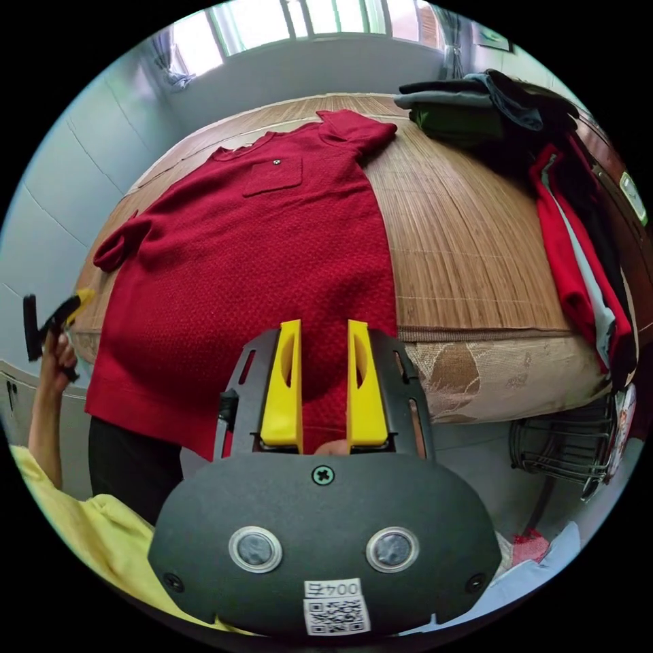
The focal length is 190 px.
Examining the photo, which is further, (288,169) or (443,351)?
(288,169)

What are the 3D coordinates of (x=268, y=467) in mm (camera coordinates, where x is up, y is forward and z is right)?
(-39, 46, -18)

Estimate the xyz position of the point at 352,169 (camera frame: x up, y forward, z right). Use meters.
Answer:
(0.232, 0.209, 0.034)

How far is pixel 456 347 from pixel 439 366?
0.027 meters

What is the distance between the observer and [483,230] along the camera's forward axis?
0.620 ft

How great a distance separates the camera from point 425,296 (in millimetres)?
174

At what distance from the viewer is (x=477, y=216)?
196 mm

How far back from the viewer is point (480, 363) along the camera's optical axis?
14.9 centimetres

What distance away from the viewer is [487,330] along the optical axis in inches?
6.01

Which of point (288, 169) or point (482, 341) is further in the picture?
point (288, 169)

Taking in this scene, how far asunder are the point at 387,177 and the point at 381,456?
35.3 cm

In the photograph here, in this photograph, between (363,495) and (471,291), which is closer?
(363,495)

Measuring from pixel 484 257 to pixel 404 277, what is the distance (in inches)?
4.83

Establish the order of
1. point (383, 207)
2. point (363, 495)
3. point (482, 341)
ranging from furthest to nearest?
1. point (383, 207)
2. point (482, 341)
3. point (363, 495)

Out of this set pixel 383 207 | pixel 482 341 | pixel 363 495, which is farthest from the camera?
pixel 383 207

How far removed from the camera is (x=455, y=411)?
171mm

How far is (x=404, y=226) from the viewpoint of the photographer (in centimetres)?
20.3

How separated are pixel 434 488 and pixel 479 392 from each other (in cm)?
17.0

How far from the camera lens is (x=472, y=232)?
0.190m

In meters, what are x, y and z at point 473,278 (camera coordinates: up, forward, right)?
(0.062, 0.172, 0.164)

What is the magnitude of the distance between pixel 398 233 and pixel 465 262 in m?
0.087

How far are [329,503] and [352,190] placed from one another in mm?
278

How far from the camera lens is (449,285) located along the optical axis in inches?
6.85
